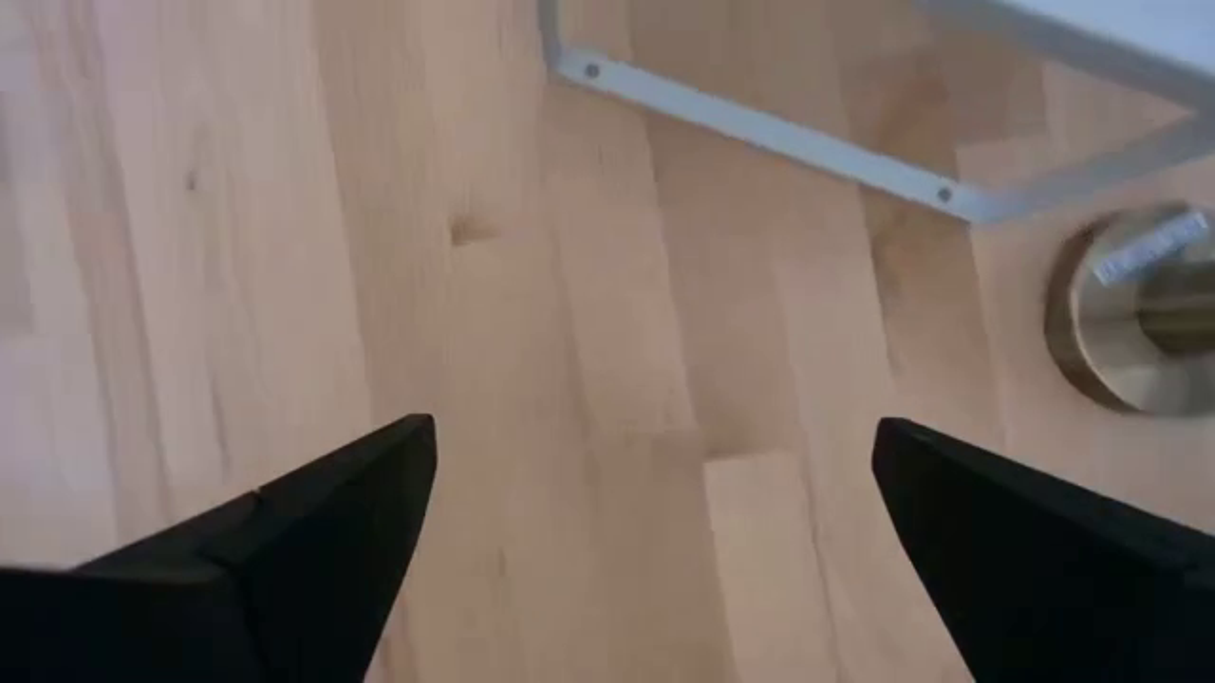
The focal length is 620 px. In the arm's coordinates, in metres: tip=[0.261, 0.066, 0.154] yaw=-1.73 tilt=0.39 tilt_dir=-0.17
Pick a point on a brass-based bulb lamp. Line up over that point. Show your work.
Brass-based bulb lamp: at (1140, 306)
Where the gripper would land: (626, 393)
Gap right in the picture ≈ 0.226 m
Gap up in the picture ≈ 0.040 m
Picture right, in the arm's axes = (cos(yaw), sin(yaw)) = (cos(-1.73), sin(-1.73)) = (-0.159, -0.987)
Picture up, in the arm's axes = (-sin(yaw), cos(yaw)) = (0.987, -0.159)
Move = gap right · picture right + gap up · picture up = 0.226 · (-0.159, -0.987) + 0.040 · (0.987, -0.159) = (0.004, -0.229) m
Goal = tip + move = (0.261, 0.066) + (0.004, -0.229) = (0.265, -0.163) m
Length of the move = √(0.004² + (-0.229)²) = 0.229 m
Lined up before the move (within 0.02 m)? 0.229 ≥ 0.02, so no
